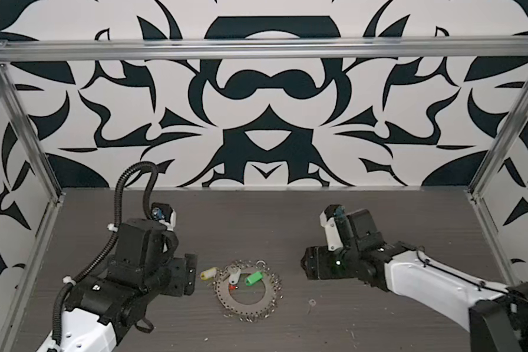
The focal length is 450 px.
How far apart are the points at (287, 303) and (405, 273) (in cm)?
38.8
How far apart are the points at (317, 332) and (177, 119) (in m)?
0.605
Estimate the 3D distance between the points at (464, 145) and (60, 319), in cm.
107.3
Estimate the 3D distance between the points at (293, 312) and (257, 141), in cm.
45.4
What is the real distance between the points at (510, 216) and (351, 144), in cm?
44.2
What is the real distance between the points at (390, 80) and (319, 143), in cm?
22.9
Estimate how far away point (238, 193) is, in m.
1.244
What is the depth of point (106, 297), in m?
0.546
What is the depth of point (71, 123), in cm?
110.3
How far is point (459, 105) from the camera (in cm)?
108.3
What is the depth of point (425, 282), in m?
0.619
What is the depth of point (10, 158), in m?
1.064
